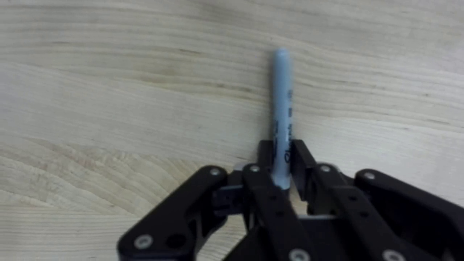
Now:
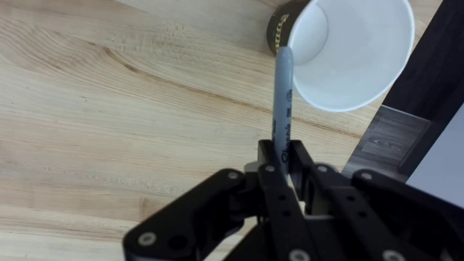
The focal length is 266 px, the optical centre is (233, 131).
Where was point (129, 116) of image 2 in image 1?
out of view
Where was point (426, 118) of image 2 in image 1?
out of view
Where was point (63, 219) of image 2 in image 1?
out of view
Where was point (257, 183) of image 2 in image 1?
on the gripper
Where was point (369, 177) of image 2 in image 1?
on the gripper
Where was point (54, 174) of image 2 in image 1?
out of view
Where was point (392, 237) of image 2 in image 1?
on the gripper
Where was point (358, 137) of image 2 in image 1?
out of view
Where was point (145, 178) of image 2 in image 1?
out of view
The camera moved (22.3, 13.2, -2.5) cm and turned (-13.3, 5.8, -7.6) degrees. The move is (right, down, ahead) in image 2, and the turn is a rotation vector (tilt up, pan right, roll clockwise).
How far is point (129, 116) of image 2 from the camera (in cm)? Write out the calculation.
Same point in image 1: out of view, so can't triangulate
Depth by eye ≈ 28.6 cm
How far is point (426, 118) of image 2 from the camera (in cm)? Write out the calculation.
Same point in image 1: out of view, so can't triangulate
Depth by eye ≈ 144.7 cm
